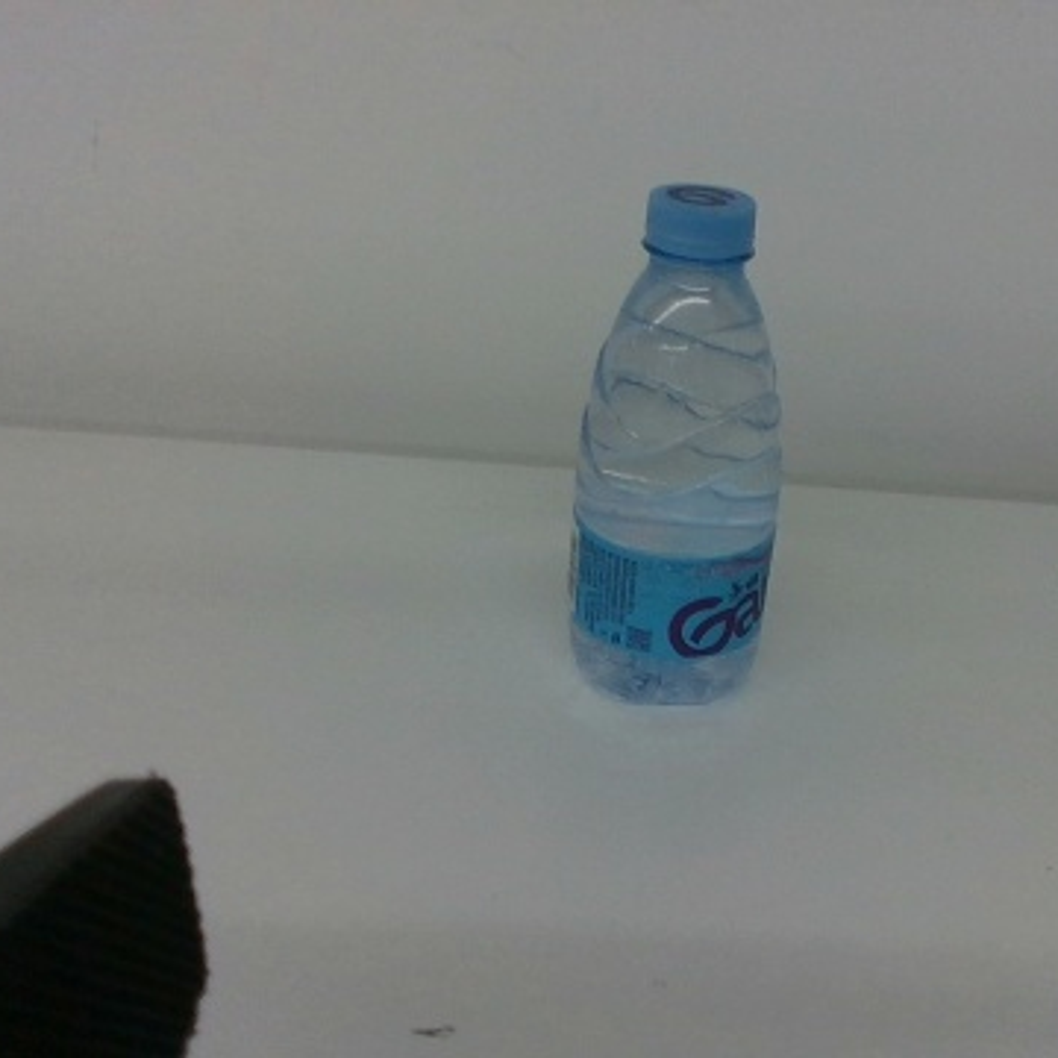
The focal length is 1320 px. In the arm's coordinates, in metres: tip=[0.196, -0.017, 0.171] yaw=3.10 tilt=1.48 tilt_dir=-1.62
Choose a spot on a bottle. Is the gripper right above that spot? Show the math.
Bottle: at (677, 459)
Where the gripper would land: below the picture
Gap right in the picture ~ 0.004 m
Gap up in the picture ~ 0.265 m
Picture right, in the arm's axes = (cos(yaw), sin(yaw)) = (cos(3.10), sin(3.10)) = (-0.999, 0.042)
Picture up, in the arm's axes = (-sin(yaw), cos(yaw)) = (-0.042, -0.999)
Move = gap right * picture right + gap up * picture up = 0.004 * (-0.999, 0.042) + 0.265 * (-0.042, -0.999) = (-0.015, -0.265) m
Goal = tip + move = (0.196, -0.017) + (-0.015, -0.265) = (0.181, -0.282) m
Length of the move = sqrt((-0.015)**2 + (-0.265)**2) = 0.265 m
Lined up (within 0.02 m)? 0.265 >= 0.02, so no
